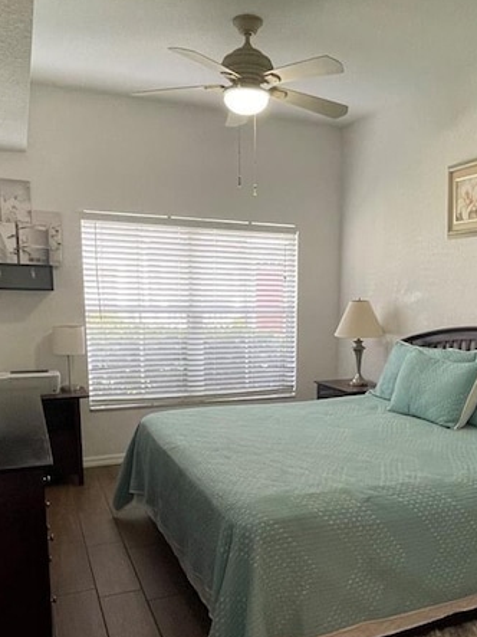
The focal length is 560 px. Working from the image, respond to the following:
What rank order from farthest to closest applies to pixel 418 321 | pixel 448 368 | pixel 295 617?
pixel 418 321 → pixel 448 368 → pixel 295 617

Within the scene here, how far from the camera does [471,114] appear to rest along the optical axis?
3.73 metres

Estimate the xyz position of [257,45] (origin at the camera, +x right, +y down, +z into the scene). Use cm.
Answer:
(14, -157, 351)

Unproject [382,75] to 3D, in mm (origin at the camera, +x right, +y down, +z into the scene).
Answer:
(998, -1614, 3952)

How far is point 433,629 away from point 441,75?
3487 mm

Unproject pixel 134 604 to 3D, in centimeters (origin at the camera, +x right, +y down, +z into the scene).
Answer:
(-47, 132, 249)

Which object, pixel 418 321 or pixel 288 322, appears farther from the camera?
pixel 288 322

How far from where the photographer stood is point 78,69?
4.09 metres

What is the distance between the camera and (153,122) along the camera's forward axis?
15.4 feet

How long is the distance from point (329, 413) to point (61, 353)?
203 centimetres

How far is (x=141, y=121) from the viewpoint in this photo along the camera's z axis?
4664mm

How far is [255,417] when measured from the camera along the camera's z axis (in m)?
3.34

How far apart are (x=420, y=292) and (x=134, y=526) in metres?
2.63

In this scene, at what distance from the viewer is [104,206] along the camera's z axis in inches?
181

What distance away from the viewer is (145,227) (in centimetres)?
472

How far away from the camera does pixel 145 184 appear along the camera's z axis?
4.67m

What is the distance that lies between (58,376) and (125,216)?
53.4 inches

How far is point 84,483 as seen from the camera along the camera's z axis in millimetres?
4172

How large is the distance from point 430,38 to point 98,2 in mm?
1820

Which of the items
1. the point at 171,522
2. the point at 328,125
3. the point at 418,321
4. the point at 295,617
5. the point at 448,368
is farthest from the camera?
the point at 328,125

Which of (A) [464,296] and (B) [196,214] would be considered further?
(B) [196,214]

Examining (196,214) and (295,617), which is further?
(196,214)

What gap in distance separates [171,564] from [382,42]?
3185mm
